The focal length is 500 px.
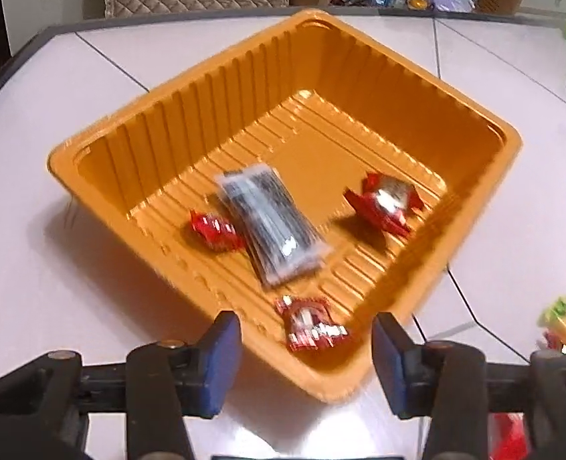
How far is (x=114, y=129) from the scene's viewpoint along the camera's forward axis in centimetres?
29.2

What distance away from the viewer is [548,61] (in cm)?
59.3

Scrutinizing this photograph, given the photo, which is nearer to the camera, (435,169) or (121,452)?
(121,452)

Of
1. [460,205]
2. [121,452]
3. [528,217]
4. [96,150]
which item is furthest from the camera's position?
[528,217]

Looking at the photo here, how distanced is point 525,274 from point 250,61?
275 millimetres

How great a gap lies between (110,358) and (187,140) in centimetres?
16.2

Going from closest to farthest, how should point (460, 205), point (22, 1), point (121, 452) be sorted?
1. point (121, 452)
2. point (460, 205)
3. point (22, 1)

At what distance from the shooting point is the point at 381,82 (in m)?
0.402

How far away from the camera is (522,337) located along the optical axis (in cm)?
32.9

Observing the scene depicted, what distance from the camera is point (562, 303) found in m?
0.338

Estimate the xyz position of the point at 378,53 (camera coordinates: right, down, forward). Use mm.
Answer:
(79, -147, 391)

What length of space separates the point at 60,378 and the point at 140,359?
0.69 inches

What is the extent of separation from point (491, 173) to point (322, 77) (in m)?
0.181

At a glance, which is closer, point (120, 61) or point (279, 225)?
point (279, 225)

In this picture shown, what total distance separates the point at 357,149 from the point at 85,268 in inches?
9.24

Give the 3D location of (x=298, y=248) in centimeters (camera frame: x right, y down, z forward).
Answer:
(0.9, 1.1, 31.4)

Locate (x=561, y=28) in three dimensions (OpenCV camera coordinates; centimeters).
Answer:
(45.8, -32.8, 67.9)

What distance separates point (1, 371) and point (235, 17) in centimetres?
41.9

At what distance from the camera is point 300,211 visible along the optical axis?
33.7 cm

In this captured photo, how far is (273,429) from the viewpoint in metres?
0.269

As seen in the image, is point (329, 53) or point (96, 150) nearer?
point (96, 150)

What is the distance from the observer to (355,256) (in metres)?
0.344

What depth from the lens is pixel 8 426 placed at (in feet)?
0.216
